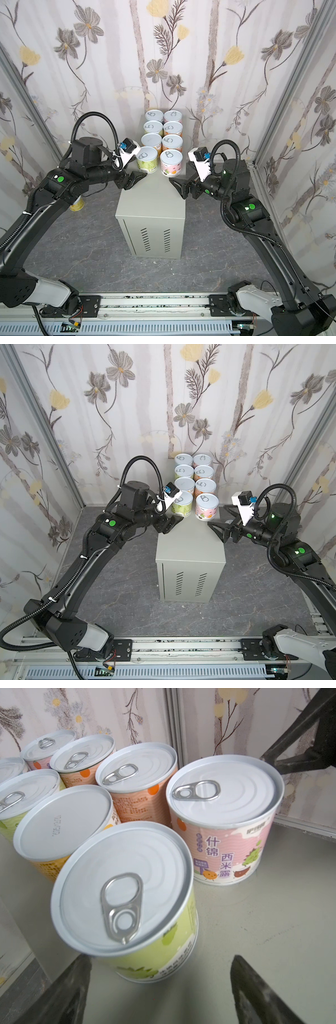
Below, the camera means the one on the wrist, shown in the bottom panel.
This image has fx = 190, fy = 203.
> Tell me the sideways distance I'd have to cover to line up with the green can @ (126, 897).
Left by 1.5 centimeters
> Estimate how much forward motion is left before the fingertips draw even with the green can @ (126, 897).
1.0 centimeters
